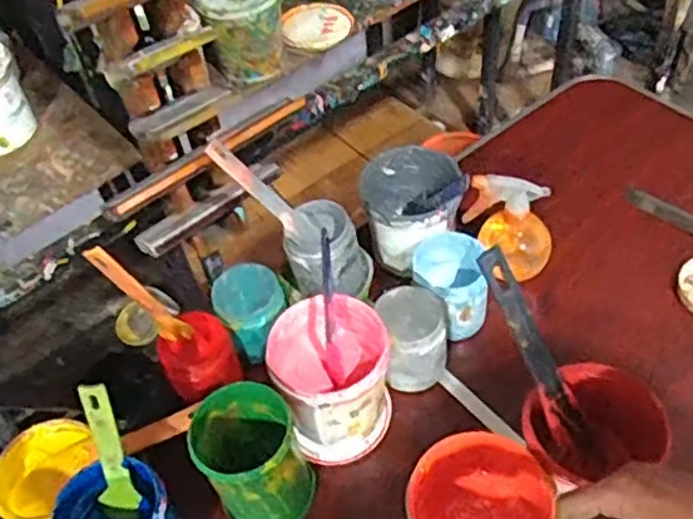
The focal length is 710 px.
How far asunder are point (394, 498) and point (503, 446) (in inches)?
8.02

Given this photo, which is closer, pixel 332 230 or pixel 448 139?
pixel 332 230

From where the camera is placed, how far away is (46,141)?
1071 mm

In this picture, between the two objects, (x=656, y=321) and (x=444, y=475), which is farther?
(x=656, y=321)

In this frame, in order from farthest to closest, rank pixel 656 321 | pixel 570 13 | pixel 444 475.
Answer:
pixel 570 13, pixel 656 321, pixel 444 475

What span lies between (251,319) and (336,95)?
0.45m

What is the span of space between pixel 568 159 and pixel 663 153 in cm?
13.6

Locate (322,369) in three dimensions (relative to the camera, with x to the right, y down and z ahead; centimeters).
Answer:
(-2.7, 12.2, 79.4)

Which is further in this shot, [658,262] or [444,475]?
[658,262]

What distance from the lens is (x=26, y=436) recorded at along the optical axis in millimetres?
775

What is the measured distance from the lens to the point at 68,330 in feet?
5.52

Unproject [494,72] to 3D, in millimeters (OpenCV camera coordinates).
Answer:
(400, -507, 1909)

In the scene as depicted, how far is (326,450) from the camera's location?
0.80m

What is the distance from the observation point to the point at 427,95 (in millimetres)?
1980

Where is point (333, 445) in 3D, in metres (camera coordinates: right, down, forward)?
(-0.014, 0.209, 0.801)

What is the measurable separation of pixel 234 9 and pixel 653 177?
661mm

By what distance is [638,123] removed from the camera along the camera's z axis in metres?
1.09

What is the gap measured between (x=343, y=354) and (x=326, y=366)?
24mm

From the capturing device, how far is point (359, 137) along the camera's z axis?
78.52 inches

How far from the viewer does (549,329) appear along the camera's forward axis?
0.87 meters

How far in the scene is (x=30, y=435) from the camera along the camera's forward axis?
2.546ft

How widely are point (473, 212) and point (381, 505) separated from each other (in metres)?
0.36

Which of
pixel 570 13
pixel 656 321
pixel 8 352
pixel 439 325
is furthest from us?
pixel 570 13
